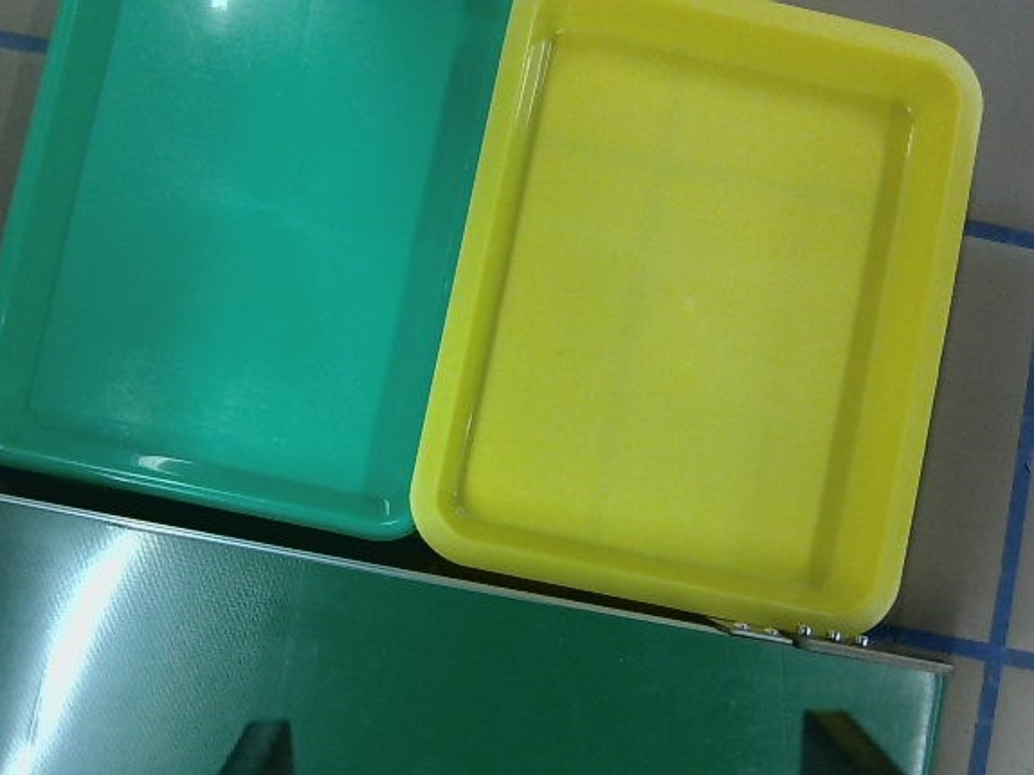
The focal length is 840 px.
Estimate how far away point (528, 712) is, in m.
0.394
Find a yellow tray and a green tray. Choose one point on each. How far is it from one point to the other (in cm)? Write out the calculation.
Yellow tray: at (692, 325), depth ≈ 47.0 cm
Green tray: at (226, 253), depth ≈ 46.6 cm
Difference across the image ≈ 26.3 cm
Depth difference = 47.0 − 46.6 = 0.4 cm
Total distance = √(difference across the image² + depth difference²) = √(26.3² + 0.4²) = 26.3 cm
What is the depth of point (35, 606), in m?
0.390
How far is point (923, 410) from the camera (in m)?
0.442
